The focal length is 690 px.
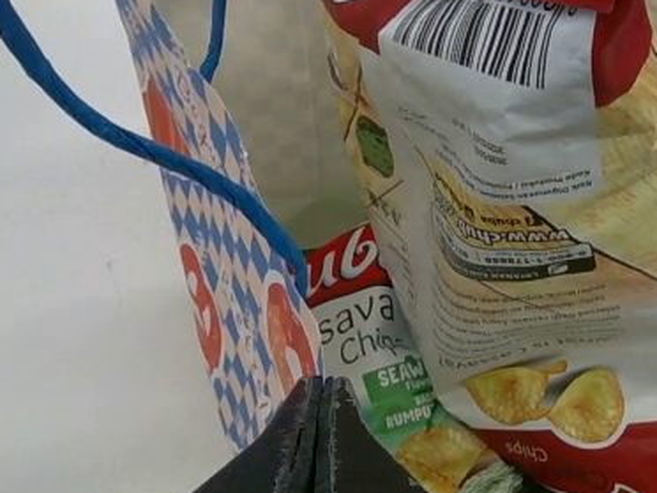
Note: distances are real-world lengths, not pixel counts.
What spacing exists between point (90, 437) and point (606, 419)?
294 mm

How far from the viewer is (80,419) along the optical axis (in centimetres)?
41.5

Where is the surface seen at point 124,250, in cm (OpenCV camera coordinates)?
(-13.8, 0.3, 47.6)

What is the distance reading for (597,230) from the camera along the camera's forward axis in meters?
0.208

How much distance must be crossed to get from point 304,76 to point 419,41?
0.125 meters

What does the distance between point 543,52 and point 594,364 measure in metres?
0.128

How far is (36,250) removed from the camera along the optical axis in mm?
480

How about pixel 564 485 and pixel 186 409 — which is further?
pixel 186 409

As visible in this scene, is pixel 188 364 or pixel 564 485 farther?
pixel 188 364

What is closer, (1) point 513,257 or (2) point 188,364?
(1) point 513,257

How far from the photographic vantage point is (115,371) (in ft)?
1.411

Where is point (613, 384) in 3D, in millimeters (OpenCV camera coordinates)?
(108, 52, 254)

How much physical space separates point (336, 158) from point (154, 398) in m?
0.186

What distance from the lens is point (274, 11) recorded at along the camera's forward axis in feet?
0.983

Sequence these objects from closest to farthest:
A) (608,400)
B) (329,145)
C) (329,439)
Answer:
(329,439)
(608,400)
(329,145)

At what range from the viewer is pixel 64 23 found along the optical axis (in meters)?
0.600

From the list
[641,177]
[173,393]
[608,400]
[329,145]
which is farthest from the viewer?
[173,393]

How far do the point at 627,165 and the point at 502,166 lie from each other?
0.037 metres

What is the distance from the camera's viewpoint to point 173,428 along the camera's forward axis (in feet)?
1.344

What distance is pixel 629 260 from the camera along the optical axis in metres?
0.213

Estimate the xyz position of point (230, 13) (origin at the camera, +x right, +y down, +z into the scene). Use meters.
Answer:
(-0.041, -0.098, 0.295)

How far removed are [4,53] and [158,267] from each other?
259 millimetres

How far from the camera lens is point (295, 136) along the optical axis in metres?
0.346
